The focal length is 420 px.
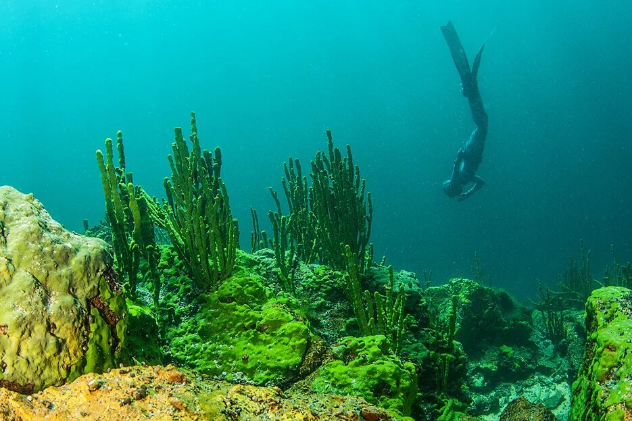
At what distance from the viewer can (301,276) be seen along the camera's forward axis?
525 cm

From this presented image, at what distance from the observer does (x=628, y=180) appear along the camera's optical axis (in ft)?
207

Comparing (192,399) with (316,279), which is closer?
(192,399)

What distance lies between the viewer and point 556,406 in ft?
21.3

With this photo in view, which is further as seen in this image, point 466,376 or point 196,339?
point 466,376

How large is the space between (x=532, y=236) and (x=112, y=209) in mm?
70352

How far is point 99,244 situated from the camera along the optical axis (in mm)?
2640

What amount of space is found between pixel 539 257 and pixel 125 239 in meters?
53.4

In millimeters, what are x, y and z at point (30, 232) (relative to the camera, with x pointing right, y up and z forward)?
(-1736, -131, 2369)

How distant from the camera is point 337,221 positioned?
578 centimetres

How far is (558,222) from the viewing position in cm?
6721

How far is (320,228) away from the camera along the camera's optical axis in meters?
5.95

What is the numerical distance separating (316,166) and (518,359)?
5024 mm

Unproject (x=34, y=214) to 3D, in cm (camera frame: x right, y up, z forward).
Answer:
(-184, -3, 256)

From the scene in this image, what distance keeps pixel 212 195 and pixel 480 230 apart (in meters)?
74.9

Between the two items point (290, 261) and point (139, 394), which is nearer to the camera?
point (139, 394)

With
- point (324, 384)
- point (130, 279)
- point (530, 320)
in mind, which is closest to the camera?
point (324, 384)

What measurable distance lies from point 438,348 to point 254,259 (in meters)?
2.41

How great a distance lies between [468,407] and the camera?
4856 mm

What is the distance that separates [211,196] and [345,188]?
6.70ft

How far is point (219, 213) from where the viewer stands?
4.81 m

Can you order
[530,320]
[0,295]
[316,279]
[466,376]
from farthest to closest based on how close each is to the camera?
[530,320]
[466,376]
[316,279]
[0,295]

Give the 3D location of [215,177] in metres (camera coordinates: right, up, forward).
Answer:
(-1.24, 0.40, 5.05)
